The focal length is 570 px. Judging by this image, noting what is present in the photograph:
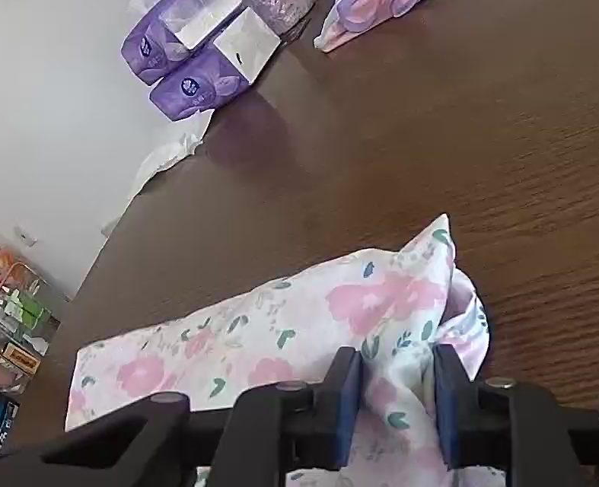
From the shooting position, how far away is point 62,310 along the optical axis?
73.70 inches

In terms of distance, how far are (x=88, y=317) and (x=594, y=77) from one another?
18.26 inches

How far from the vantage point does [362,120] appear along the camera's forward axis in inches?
13.96

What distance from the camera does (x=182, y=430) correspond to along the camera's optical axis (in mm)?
85

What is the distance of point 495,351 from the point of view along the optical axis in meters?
0.17

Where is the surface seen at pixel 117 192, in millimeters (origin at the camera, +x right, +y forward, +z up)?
(-437, 1305, 118)

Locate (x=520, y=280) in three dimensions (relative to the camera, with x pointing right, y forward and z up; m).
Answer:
(0.074, 0.180, -0.013)

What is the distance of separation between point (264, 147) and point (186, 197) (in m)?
0.10

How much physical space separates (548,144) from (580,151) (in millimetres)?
18

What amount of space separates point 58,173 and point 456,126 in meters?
1.27

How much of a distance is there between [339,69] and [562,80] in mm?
247

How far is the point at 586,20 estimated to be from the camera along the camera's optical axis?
25.0 centimetres

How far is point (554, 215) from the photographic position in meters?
0.19

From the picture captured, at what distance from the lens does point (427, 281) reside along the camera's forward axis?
14.8 centimetres

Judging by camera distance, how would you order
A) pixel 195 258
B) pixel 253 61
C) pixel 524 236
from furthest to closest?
1. pixel 253 61
2. pixel 195 258
3. pixel 524 236

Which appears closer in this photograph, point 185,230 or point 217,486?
point 217,486

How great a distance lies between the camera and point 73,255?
1634mm

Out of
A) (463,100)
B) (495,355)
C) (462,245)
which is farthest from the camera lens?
(463,100)

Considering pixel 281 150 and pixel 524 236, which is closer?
pixel 524 236

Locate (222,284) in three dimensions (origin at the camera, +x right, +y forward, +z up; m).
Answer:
(-0.047, 0.342, -0.025)

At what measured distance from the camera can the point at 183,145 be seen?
0.63 metres

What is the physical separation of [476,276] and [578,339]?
0.176 feet

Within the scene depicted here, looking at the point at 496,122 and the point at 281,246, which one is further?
the point at 281,246
